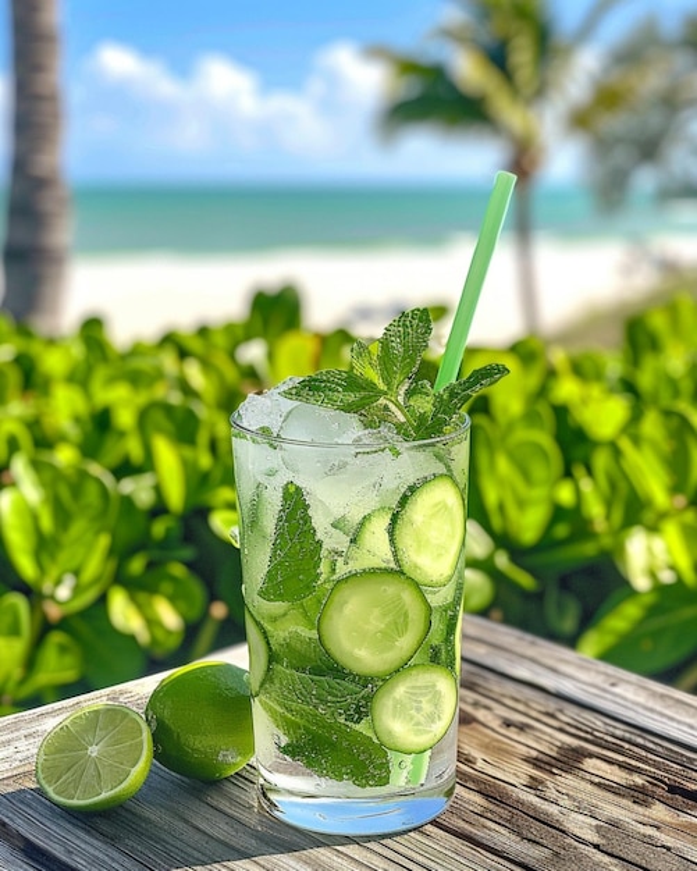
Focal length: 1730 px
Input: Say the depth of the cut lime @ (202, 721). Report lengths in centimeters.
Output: 64.9 centimeters
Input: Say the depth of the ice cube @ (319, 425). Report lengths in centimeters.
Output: 61.0 centimeters
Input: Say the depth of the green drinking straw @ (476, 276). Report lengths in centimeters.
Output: 62.9 centimeters
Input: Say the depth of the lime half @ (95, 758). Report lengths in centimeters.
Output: 63.4 centimeters
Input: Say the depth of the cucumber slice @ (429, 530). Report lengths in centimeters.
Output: 59.7 centimeters
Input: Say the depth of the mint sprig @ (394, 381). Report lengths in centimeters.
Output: 61.3 centimeters
